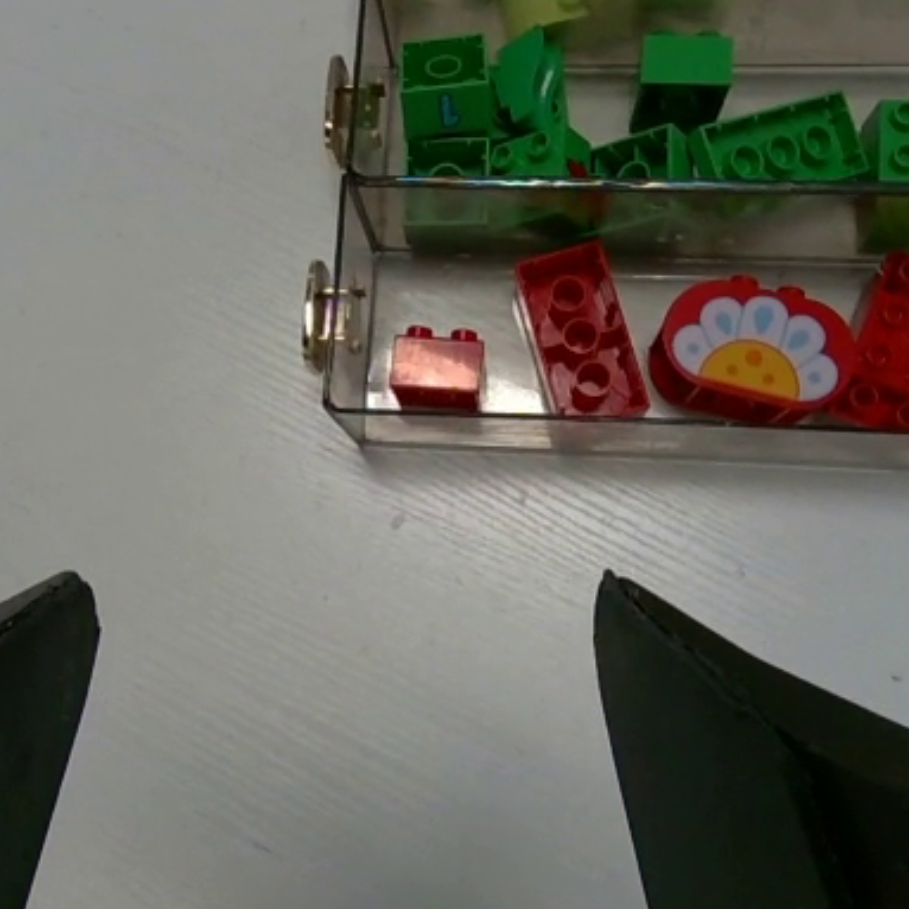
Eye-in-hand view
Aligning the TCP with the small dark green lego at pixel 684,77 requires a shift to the right.
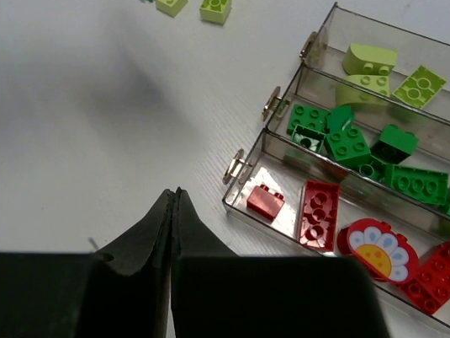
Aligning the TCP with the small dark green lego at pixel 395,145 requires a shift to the right.
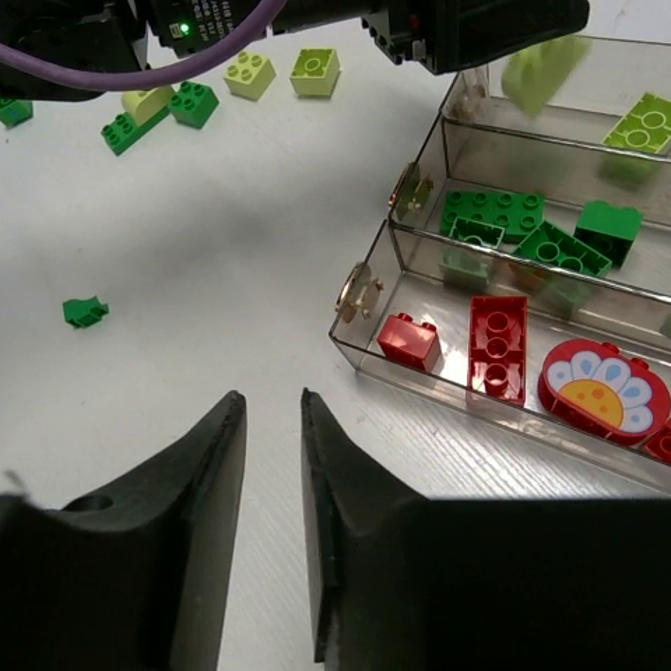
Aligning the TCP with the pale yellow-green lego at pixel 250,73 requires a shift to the left.
